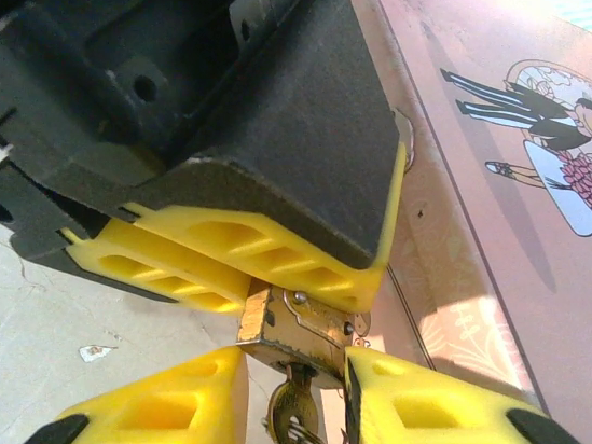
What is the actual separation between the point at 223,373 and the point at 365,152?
0.155 ft

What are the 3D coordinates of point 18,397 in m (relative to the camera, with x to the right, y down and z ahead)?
(-0.086, 0.054, 0.131)

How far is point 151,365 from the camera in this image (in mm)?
149

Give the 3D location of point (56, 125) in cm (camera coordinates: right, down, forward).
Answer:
(-2.5, -1.0, 4.4)

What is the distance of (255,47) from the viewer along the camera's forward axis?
65 millimetres

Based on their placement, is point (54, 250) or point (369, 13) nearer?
point (54, 250)

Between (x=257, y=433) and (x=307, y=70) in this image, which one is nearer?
(x=307, y=70)

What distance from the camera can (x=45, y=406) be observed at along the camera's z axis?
13.2cm

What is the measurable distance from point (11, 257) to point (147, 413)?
0.369 feet

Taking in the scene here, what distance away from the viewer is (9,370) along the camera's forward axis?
0.133 m

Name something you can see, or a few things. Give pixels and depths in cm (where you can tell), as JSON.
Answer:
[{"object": "key", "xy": [294, 418], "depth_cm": 9.0}, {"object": "pink tin", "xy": [510, 219]}, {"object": "padlock", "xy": [300, 327], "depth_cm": 9.0}]

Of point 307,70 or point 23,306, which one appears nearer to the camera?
point 307,70

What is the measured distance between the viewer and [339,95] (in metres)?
0.069

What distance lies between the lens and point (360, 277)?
0.251 feet

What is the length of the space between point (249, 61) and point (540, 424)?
0.225ft

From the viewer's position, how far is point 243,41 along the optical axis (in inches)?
2.47

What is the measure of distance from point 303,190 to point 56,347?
0.127 meters

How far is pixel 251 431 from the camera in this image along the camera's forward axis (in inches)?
5.88
